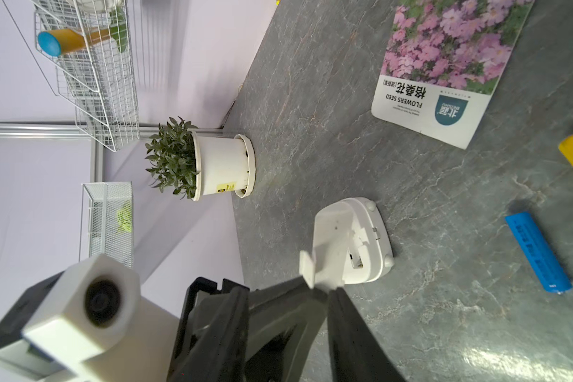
Does the end effector need a leftward or rightward shift to align with the blue battery? Tell me briefly. Hmm, right.
Lateral offset, tool tip to the white alarm, in cm? Tell me briefly. Estimate: 8.8 cm to the right.
Would moving the gripper 20 cm in its pointing direction leave it still before the white alarm? nope
If we only count the gripper's forward direction, how far is the blue battery from the fingertips, in cm? Tell me briefly. About 5.9 cm along the axis.
